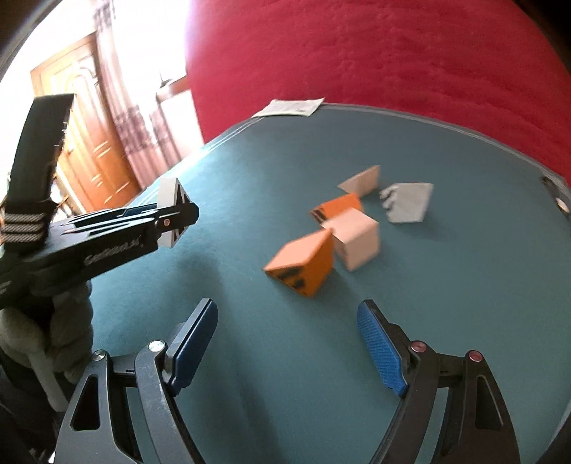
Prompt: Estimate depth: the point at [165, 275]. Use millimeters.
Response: 180

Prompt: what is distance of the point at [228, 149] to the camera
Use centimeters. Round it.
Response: 34

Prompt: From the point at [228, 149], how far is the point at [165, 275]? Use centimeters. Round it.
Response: 25

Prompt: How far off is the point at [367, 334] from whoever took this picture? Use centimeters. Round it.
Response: 10

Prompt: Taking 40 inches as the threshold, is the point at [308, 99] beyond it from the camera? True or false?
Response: False

